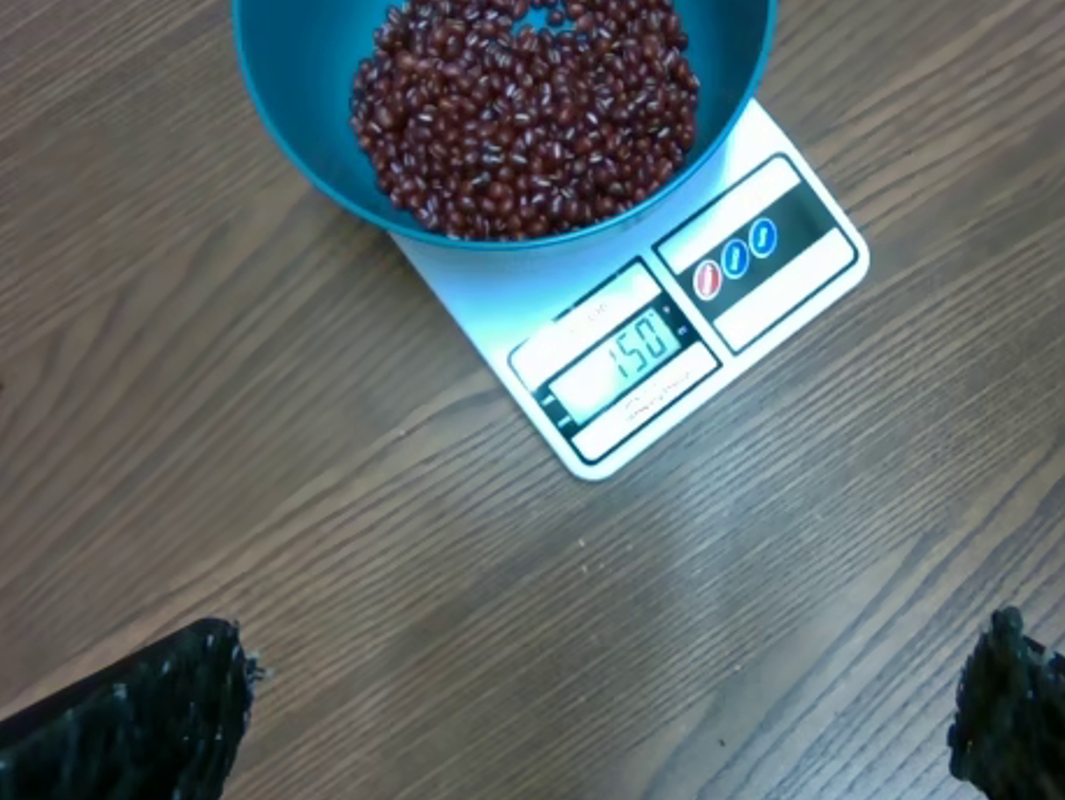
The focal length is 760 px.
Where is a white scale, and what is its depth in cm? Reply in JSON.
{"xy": [622, 322], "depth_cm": 30.1}
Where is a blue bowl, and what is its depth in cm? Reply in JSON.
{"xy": [305, 19], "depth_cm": 25.7}
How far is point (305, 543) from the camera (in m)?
0.310
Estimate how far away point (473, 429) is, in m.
0.316
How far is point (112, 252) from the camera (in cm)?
32.6
